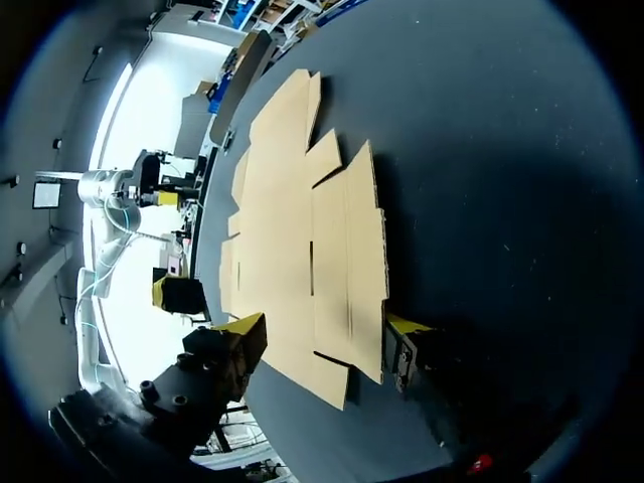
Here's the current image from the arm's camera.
Can you tell me whether the spot at pixel (479, 307) or the spot at pixel (303, 318) is closer to the camera? Answer in a sentence. The spot at pixel (479, 307) sits closer.
How much more remote from the camera is the spot at pixel (227, 233) than the spot at pixel (376, 260)? Round it. Tell me briefly. by 11 inches
Judging from the image, how far is the spot at pixel (227, 233) from the spot at pixel (174, 151)? Round it. Tell me briefly. Looks like 115 inches.
